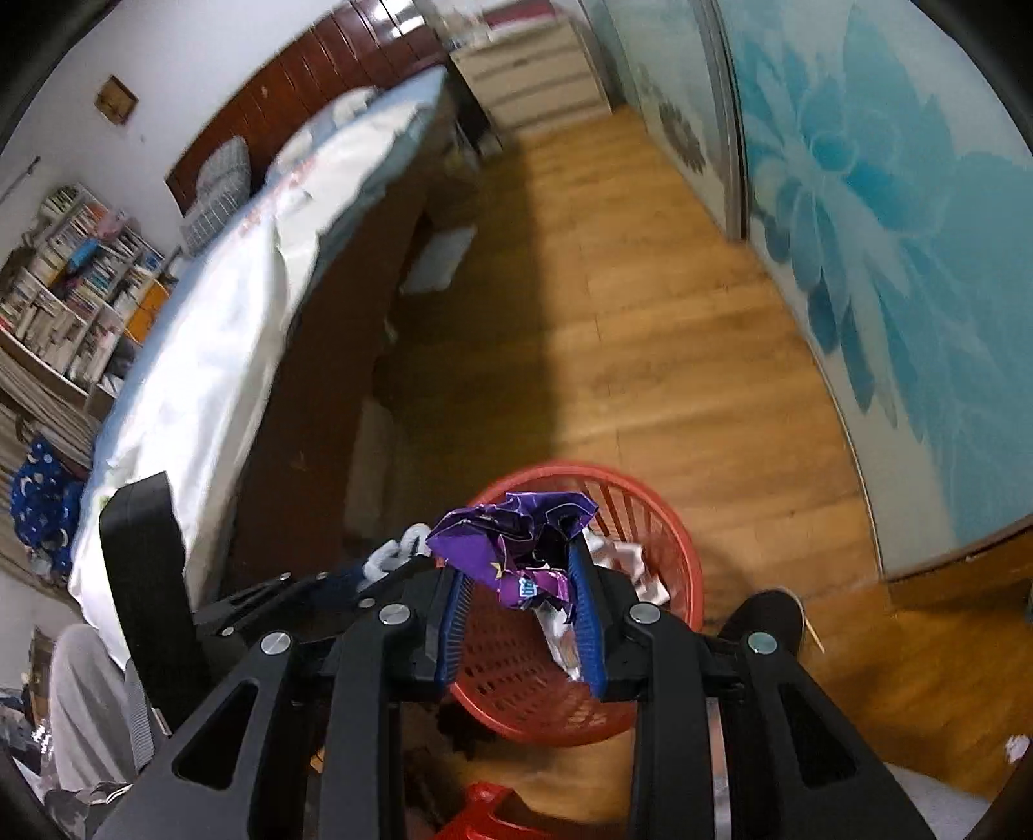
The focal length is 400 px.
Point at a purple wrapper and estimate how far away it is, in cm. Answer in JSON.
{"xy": [489, 541], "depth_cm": 11.2}
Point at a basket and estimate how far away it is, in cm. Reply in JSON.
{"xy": [511, 683], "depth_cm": 38.7}
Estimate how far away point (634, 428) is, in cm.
64.3
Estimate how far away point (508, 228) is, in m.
1.02
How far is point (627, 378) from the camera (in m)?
0.69
